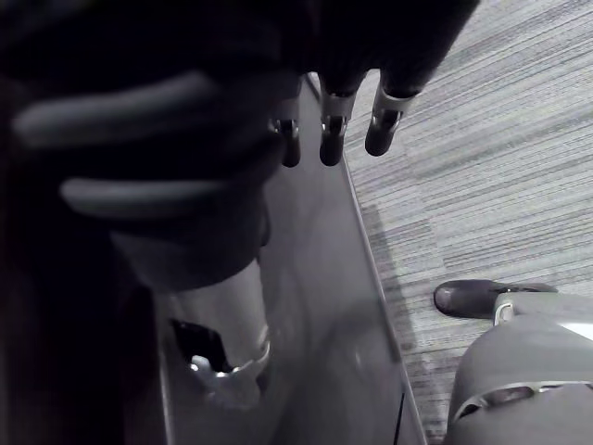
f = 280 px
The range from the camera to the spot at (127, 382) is 7cm.
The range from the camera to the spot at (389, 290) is 59cm.
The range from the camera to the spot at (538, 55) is 54cm.
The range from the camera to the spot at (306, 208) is 26cm.
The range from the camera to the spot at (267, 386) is 12cm.
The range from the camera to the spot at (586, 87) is 50cm.
